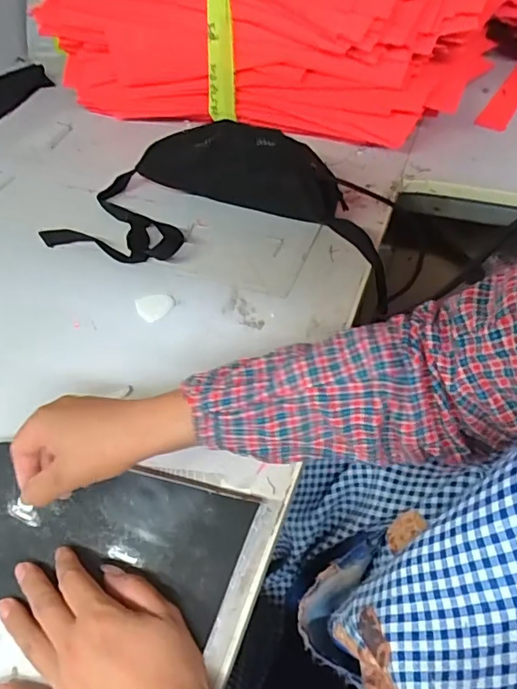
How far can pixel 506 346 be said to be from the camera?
0.285m

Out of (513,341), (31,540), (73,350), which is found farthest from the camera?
(73,350)

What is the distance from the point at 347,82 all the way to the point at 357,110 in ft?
0.125

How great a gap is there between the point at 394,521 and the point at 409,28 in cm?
56.9

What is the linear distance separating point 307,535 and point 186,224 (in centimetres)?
41.0

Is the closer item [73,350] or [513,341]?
[513,341]

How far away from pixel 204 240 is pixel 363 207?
0.208 m

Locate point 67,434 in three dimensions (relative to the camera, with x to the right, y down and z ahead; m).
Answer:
(-0.137, 0.064, 0.364)

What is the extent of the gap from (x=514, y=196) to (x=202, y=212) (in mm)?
416

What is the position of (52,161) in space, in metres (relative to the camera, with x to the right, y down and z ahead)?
(-0.330, -0.293, 0.812)

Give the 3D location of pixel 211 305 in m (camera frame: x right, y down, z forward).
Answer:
(-0.052, -0.044, 0.566)

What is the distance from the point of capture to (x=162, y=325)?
1.795 ft

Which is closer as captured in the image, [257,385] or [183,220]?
[257,385]

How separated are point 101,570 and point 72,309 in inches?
12.80

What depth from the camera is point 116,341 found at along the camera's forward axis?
53.5cm

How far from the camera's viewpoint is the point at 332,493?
1.609 ft

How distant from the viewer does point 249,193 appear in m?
0.642

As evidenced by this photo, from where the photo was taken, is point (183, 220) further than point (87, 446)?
Yes

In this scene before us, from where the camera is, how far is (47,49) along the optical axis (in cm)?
111.6

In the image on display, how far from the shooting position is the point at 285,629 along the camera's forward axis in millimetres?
526

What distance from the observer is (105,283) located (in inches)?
23.85

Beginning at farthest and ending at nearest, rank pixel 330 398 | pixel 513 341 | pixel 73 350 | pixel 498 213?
pixel 498 213 → pixel 73 350 → pixel 330 398 → pixel 513 341

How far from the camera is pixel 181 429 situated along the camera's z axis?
0.359m
